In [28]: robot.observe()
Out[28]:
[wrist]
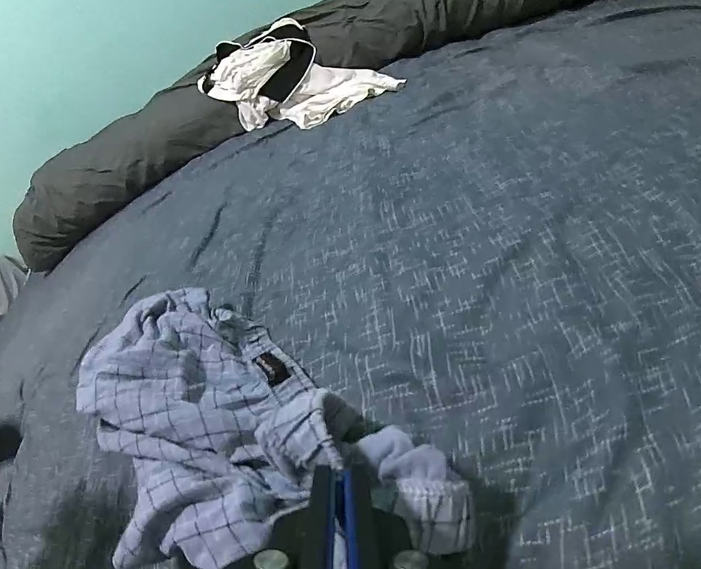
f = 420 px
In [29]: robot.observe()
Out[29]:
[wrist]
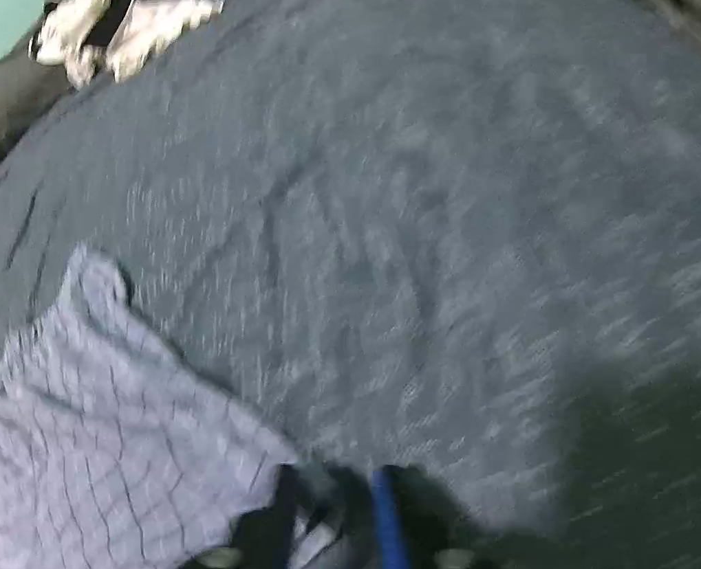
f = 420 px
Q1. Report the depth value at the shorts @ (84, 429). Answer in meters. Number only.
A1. 0.176

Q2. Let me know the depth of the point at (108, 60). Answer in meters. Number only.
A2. 0.580

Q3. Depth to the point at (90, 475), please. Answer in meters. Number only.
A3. 0.163

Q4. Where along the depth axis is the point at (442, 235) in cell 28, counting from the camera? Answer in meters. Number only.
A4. 0.272

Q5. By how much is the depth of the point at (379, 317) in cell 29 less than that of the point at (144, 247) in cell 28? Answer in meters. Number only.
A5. 0.435

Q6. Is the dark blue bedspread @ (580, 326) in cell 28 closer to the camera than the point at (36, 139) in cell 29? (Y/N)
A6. Y.

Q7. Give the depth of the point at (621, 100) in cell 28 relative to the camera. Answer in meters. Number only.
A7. 0.305

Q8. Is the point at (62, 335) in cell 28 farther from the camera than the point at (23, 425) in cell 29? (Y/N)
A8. Y.

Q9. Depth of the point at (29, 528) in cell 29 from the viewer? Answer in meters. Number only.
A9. 0.166

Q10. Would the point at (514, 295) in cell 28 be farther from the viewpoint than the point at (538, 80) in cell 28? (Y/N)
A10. N.

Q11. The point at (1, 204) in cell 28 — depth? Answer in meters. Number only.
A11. 1.179

